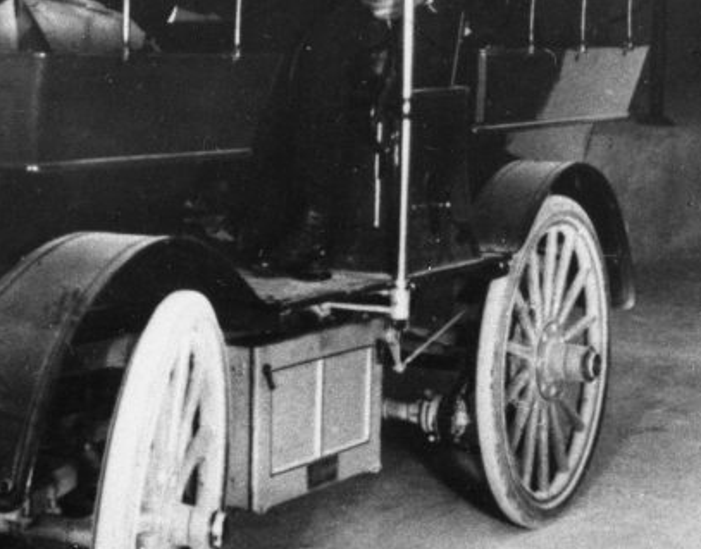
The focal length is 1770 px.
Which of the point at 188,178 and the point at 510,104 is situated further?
the point at 510,104

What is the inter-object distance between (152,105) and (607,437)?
2.86 meters

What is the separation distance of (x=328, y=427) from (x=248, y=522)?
3.06 feet

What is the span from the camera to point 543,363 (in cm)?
483

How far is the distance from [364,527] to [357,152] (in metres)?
1.20

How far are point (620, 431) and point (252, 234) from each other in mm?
2087

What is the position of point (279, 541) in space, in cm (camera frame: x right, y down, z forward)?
(-19, 70, 468)

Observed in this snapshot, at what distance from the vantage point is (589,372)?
4977 millimetres

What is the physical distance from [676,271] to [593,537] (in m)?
4.32

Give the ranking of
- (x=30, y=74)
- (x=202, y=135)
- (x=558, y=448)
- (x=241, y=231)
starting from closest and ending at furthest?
(x=30, y=74) → (x=202, y=135) → (x=241, y=231) → (x=558, y=448)

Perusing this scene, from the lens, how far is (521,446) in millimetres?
4974

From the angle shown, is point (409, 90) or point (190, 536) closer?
point (190, 536)

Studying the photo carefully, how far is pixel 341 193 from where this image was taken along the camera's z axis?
4.14m

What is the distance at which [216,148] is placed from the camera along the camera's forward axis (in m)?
3.69

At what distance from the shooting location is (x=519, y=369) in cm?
483

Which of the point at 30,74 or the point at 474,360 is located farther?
the point at 474,360

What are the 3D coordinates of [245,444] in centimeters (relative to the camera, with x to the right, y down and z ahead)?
(-22, 36, 375)

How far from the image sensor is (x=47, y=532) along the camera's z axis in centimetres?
323

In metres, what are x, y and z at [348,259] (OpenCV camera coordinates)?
(0.00, -0.04, 4.12)

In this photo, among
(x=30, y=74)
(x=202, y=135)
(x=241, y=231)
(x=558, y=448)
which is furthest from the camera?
(x=558, y=448)

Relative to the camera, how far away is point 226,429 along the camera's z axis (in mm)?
3486

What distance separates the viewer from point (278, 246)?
4.18 metres

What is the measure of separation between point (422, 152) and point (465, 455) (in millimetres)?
1629
